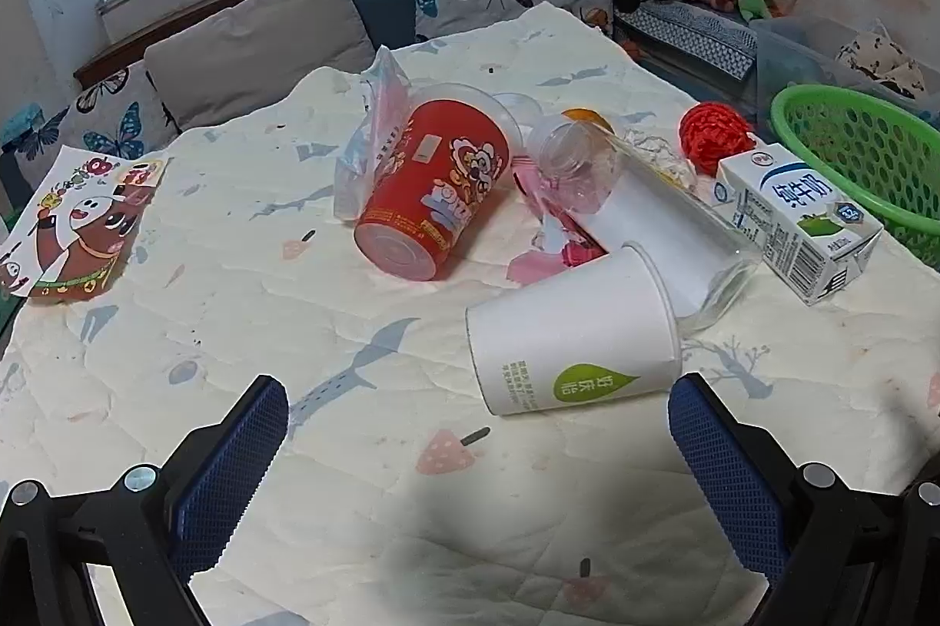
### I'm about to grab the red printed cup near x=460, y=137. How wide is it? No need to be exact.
Maybe 6 cm.

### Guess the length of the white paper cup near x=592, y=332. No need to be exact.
It's about 8 cm long.

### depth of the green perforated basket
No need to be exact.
I'd estimate 41 cm.

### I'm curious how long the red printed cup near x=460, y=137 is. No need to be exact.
Estimated 13 cm.

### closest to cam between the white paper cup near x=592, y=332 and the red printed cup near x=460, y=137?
The white paper cup, by the look of it.

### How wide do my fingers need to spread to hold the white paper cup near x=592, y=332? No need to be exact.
6 cm, roughly.

